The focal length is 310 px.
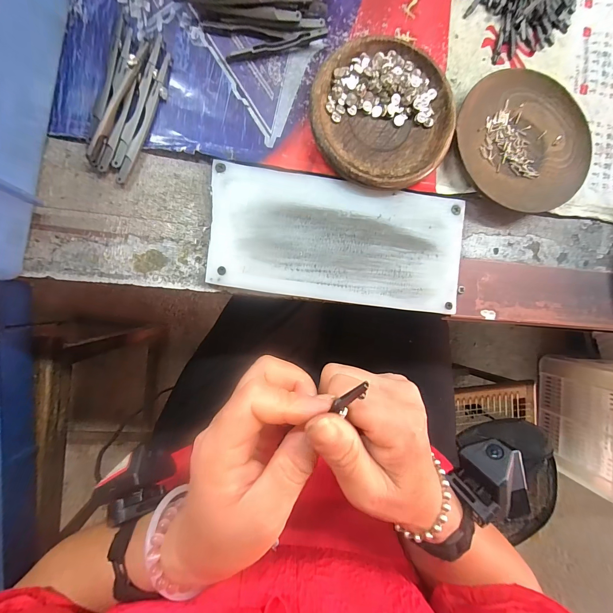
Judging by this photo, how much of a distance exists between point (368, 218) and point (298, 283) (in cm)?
7.5

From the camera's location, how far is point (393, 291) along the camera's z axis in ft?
0.79

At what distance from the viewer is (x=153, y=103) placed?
0.23 meters

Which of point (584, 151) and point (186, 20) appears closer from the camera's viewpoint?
point (186, 20)

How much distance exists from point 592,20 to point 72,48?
0.44m

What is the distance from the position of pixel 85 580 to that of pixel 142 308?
2.261 ft

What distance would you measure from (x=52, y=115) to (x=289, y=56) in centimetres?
18.0

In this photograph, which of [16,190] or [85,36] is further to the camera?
[85,36]

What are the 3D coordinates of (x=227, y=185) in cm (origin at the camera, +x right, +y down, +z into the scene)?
(-5.9, -9.0, 22.6)

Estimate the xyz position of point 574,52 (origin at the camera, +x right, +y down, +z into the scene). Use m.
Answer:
(0.239, -0.227, 0.273)

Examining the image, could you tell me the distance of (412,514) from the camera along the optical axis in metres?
0.18

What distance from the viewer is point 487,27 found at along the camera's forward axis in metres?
0.26

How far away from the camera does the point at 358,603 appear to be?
0.19 m

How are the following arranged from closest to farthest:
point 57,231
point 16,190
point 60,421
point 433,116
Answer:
point 16,190
point 57,231
point 433,116
point 60,421

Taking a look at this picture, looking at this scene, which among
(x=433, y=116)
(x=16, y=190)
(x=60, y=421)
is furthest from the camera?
(x=60, y=421)

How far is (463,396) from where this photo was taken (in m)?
0.62

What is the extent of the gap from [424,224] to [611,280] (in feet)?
0.61

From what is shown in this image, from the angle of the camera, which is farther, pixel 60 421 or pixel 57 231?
pixel 60 421

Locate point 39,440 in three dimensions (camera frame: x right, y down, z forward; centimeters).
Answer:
(-33.0, 16.6, 37.7)

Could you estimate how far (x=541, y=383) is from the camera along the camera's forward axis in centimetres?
97.0

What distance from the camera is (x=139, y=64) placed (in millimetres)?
219

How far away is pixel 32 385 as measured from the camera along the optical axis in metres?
0.37

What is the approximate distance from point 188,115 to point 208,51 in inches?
2.11
